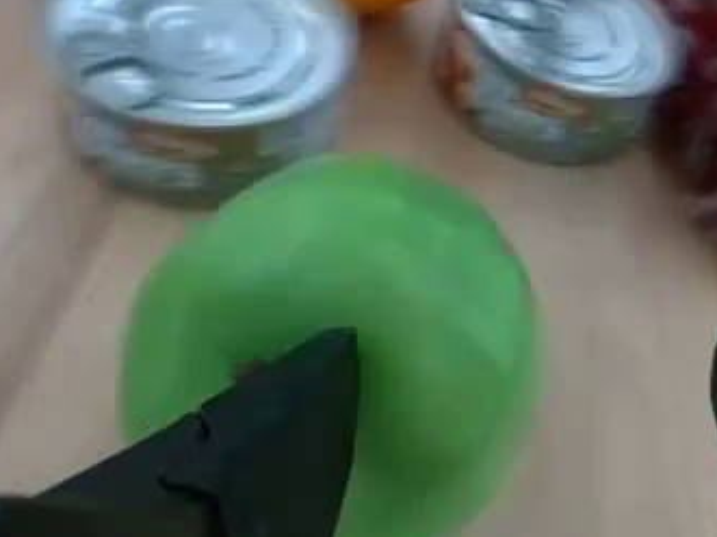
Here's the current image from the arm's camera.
camera depth of pixel [213, 141]	0.189 m
pixel [364, 453] camera depth	0.122 m
range to pixel [256, 215]	0.126 m
